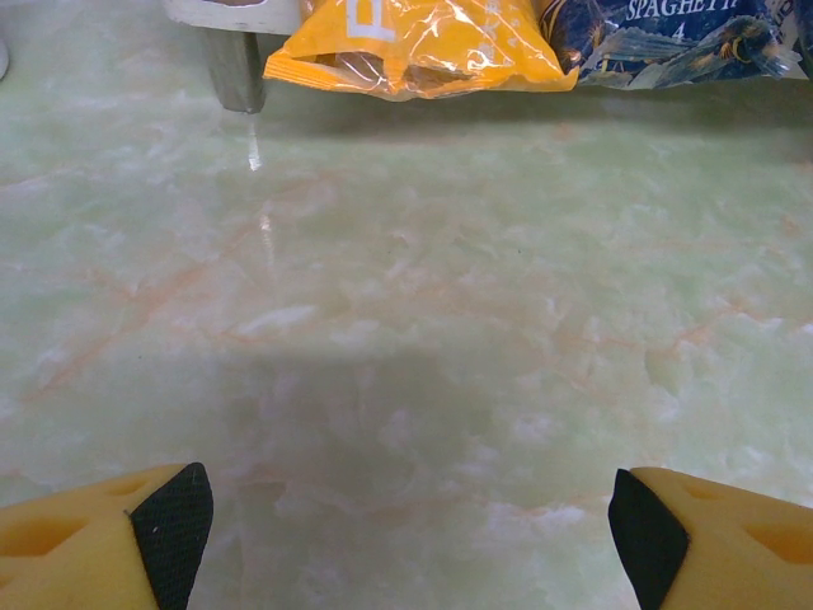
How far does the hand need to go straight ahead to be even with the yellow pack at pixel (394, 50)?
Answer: approximately 90 millimetres
